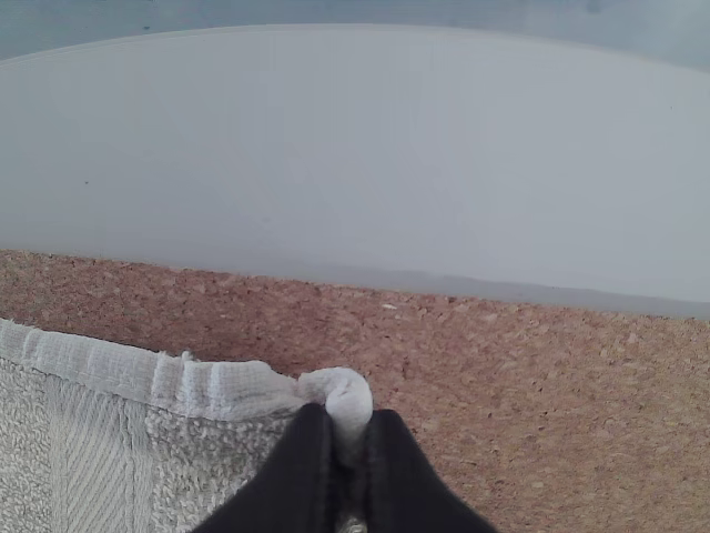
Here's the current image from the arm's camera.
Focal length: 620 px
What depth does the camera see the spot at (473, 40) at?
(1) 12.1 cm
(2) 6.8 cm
1
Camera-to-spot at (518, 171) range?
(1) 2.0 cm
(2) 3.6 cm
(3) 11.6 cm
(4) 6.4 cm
3
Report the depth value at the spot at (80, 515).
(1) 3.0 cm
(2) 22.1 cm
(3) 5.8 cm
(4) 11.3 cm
4
